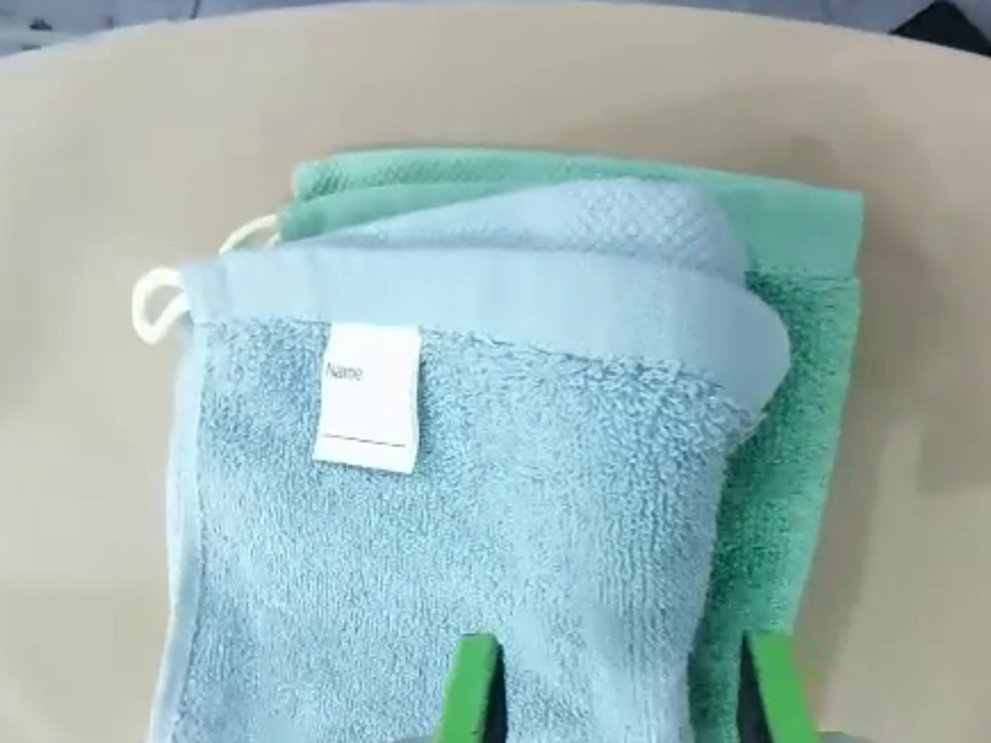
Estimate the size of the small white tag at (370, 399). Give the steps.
True size ≈ 3.3 cm
Edge pixels: (363, 467), (378, 326)
Size in the image = √((378 − 363)² + (467 − 326)²) = 142 px
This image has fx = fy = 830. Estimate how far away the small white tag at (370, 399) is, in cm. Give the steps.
Distance = focal length × true size / size in the image = 830 × 3.3 / 142 = 19.3 cm
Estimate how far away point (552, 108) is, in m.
0.21
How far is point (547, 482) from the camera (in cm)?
16.9
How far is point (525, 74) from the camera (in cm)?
21.3
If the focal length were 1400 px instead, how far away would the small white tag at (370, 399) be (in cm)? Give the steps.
Distance = focal length × true size / size in the image = 1400 × 3.3 / 142 = 32.5 cm
